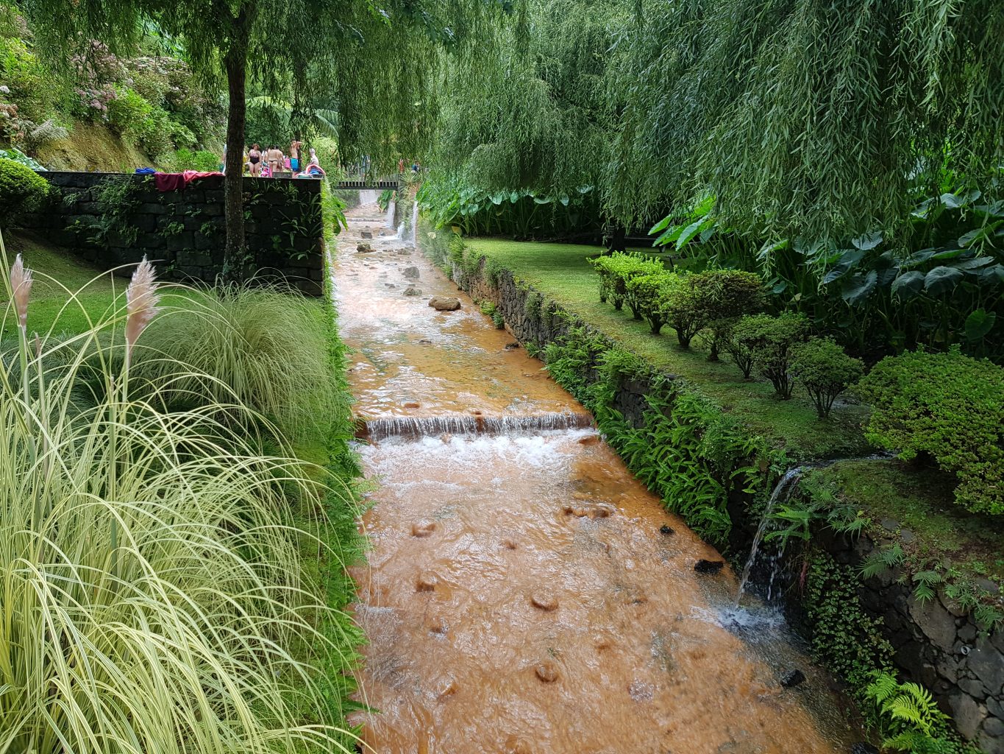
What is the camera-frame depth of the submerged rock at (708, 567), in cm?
423.4
